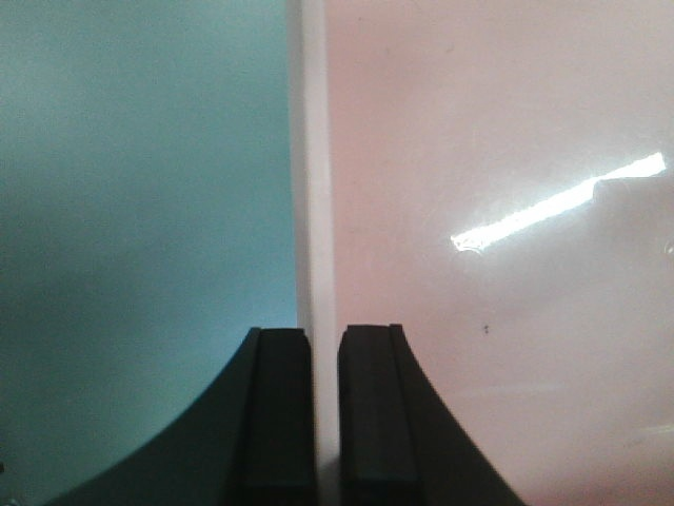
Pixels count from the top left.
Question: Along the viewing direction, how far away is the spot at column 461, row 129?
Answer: 20.6 cm or so.

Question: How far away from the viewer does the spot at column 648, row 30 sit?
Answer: Approximately 20.7 cm.

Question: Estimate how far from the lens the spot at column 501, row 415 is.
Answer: Depth: 19.9 cm.

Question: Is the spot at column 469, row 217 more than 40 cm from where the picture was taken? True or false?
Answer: false

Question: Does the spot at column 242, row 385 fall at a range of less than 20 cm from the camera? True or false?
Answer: true

